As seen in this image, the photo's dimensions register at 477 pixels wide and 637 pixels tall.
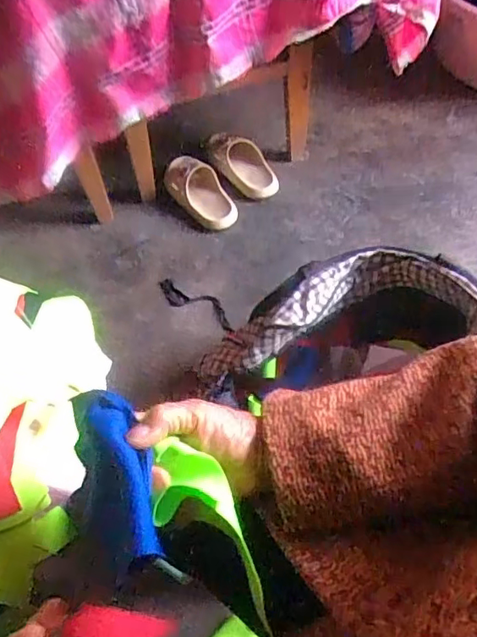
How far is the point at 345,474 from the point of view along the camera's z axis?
364 mm

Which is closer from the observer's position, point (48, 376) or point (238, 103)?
point (48, 376)

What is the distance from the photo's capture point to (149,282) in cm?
110.2

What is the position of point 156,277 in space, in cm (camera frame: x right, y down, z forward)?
(-16.1, -7.9, 110.8)

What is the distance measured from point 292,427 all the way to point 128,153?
88.1 cm

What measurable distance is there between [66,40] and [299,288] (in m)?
0.484

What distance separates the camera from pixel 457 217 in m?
1.144

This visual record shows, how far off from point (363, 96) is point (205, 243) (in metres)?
0.466

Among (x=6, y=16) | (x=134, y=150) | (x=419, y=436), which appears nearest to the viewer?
(x=419, y=436)

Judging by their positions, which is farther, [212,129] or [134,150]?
[212,129]

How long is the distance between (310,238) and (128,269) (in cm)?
37.1

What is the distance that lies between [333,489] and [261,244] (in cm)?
82.2

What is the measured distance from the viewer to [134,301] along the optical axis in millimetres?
1075

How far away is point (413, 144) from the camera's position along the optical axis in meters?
1.275

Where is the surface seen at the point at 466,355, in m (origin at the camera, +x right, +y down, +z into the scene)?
(0.156, 0.026, 0.387)

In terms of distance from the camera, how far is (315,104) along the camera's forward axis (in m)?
1.187

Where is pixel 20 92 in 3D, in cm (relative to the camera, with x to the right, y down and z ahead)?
(-34.0, -35.1, 88.7)

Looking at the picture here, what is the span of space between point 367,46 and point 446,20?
0.196m

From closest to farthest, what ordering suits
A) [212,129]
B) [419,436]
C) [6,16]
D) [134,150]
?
1. [419,436]
2. [6,16]
3. [134,150]
4. [212,129]

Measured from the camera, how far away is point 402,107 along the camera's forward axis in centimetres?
129.1

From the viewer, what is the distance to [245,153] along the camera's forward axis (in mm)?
1217

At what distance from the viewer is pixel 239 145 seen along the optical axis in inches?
47.86

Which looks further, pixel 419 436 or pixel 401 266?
pixel 401 266
